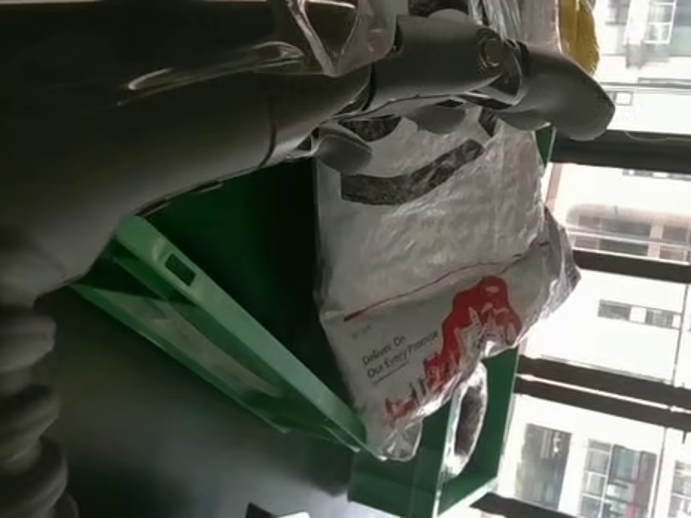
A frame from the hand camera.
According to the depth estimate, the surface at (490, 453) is 927 mm from the camera.
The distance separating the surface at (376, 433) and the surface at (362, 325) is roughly 86 mm.
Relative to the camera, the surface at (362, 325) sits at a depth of 490 mm.
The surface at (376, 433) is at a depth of 500 mm.
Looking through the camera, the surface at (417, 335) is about 503 mm away.
